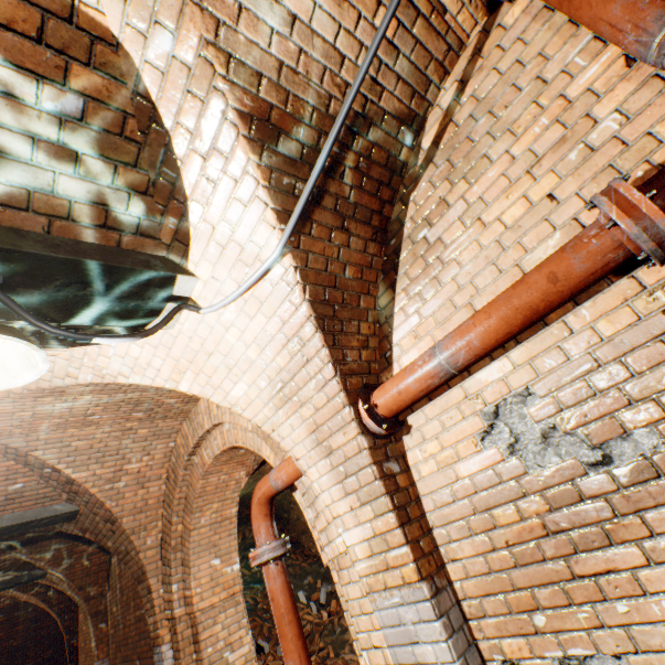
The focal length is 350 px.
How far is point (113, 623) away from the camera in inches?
306

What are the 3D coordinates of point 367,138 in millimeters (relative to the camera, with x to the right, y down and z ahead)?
(214, -1172, 2145)

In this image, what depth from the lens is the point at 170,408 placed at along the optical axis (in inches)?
183

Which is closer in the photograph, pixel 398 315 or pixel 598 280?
pixel 598 280

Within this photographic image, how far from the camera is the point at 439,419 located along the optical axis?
212cm

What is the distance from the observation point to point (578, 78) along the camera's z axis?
1686 mm

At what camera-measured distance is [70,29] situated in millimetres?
1410

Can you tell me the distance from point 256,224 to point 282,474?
205 centimetres

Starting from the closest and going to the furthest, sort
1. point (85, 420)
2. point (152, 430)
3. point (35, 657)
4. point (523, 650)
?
point (523, 650)
point (85, 420)
point (152, 430)
point (35, 657)

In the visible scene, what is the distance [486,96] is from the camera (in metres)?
2.02

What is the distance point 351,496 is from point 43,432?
377cm

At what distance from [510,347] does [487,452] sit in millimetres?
579

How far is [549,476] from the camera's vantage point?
65.8 inches

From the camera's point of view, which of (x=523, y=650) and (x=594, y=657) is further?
(x=523, y=650)

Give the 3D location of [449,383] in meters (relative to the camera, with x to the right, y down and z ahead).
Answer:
(0.70, 0.30, 2.09)

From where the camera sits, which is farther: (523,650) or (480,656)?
(480,656)

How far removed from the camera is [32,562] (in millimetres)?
7704

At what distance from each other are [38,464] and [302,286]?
175 inches

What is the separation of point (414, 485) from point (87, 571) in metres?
9.61

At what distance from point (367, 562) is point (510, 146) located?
8.43ft

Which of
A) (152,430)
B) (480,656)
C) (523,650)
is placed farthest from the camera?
(152,430)

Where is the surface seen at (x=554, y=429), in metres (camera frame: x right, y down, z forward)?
(1.06, 0.46, 1.67)

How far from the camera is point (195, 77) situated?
1.58 metres
